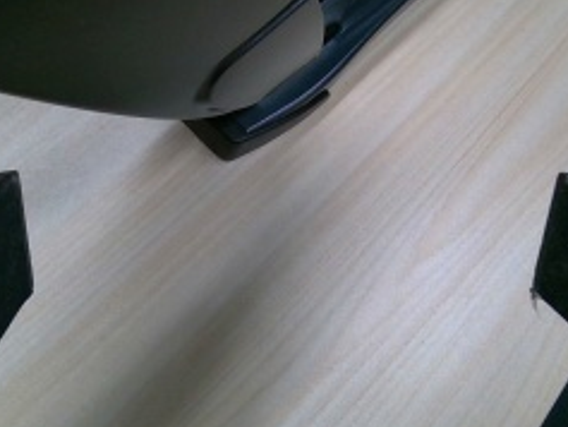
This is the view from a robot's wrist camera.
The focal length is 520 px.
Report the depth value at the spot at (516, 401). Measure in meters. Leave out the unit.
0.188
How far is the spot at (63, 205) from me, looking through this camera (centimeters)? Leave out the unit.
17.1
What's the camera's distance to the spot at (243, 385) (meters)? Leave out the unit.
0.168
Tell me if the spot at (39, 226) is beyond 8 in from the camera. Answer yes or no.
No.
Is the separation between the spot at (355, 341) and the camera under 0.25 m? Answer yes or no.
Yes.
